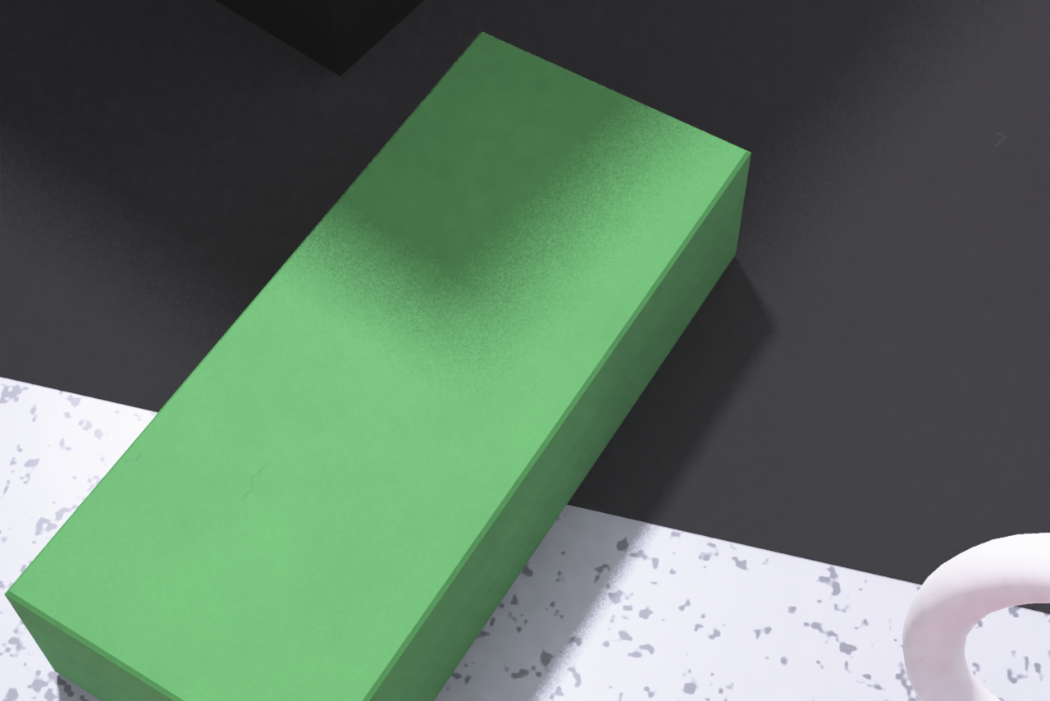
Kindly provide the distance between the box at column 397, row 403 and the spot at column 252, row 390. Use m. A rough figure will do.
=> 0.03
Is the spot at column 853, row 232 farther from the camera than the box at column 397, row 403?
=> Yes.
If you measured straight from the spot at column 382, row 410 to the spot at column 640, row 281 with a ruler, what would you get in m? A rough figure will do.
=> 0.06
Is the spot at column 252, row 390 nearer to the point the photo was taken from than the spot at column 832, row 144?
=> Yes.
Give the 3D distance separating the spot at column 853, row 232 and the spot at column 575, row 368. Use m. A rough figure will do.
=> 0.09
